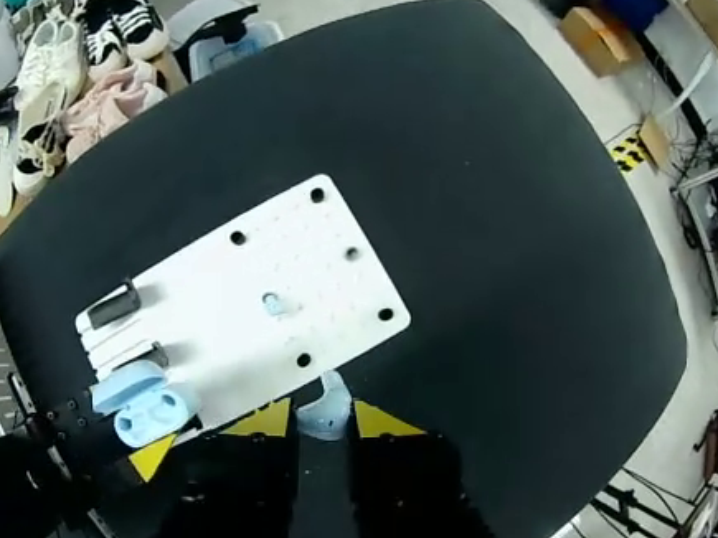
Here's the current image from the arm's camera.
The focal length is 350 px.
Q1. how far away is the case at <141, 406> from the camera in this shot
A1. About 145 mm.

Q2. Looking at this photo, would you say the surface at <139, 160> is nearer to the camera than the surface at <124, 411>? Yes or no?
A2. No.

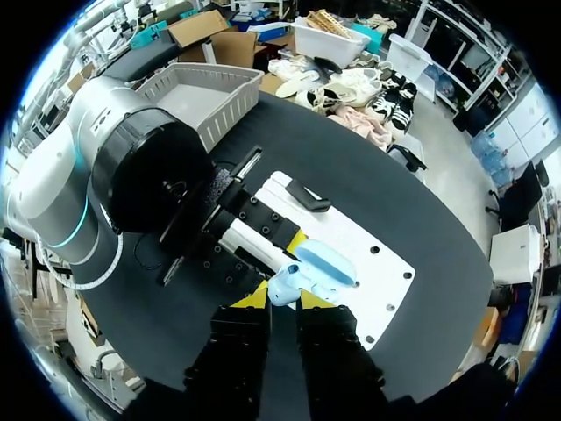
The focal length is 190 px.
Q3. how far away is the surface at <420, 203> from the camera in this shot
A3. About 296 mm.

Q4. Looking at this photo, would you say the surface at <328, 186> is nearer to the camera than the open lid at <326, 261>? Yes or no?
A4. No.

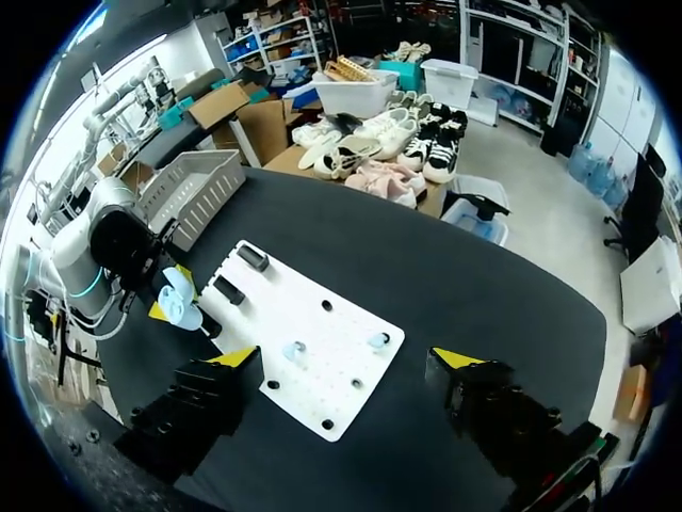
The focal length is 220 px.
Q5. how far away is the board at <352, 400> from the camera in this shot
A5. About 219 mm.

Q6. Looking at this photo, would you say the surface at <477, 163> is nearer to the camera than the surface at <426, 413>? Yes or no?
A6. No.

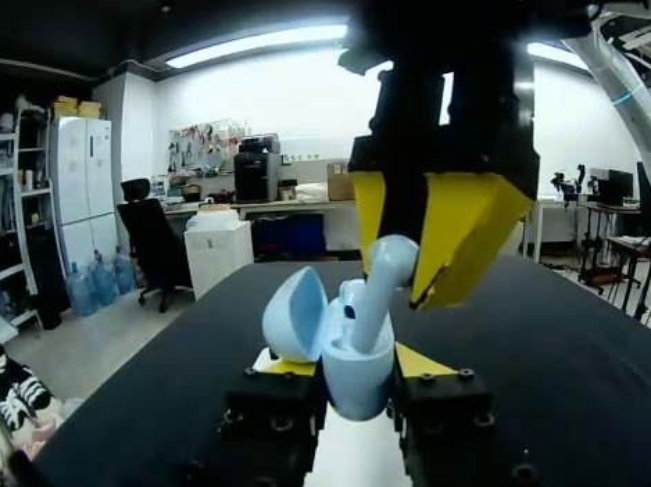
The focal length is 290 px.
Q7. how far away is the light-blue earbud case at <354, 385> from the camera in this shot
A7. About 87 mm.

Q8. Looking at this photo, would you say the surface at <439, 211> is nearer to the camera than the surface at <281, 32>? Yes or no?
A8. Yes.

